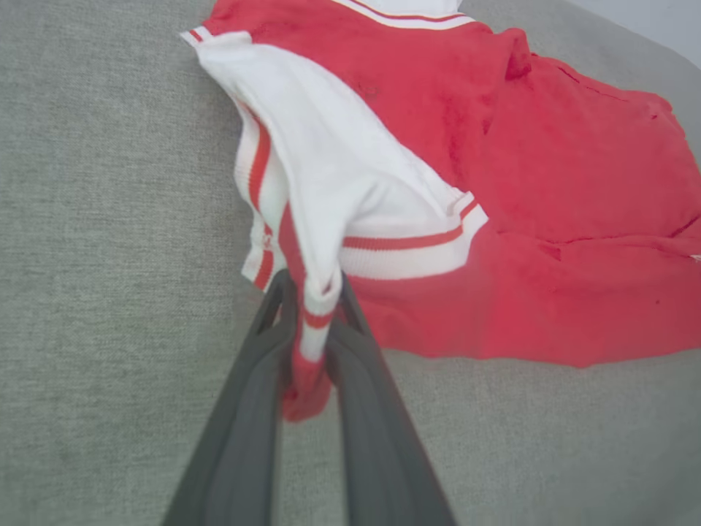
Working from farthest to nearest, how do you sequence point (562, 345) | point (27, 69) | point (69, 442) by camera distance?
point (562, 345) > point (27, 69) > point (69, 442)

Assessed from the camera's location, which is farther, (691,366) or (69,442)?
(691,366)

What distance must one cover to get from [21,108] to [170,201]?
77 millimetres

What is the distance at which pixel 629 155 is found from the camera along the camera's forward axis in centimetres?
30.3

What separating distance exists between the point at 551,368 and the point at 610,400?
5.8 cm

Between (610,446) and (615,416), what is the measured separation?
2.0cm

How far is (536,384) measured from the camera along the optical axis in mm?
219

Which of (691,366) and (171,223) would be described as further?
(691,366)

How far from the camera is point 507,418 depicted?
207 millimetres

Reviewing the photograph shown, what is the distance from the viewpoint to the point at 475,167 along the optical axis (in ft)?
0.718

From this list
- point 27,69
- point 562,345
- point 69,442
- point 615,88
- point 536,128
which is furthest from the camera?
point 615,88

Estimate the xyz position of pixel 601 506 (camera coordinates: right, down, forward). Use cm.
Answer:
(15.5, 15.1, 22.8)

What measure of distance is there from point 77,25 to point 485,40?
243 millimetres

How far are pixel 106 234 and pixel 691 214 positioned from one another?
423 millimetres

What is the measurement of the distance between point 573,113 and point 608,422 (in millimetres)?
226

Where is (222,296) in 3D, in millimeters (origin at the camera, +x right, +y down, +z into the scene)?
(-57, 15, 158)

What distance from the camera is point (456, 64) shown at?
232mm

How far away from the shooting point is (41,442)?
0.404 feet

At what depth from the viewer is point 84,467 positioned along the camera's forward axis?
0.417 feet

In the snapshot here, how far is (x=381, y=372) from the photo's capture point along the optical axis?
71 mm

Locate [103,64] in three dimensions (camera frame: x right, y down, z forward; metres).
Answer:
(-0.121, -0.097, 0.163)

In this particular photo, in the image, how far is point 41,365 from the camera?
0.418 feet

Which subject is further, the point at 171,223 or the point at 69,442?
the point at 171,223
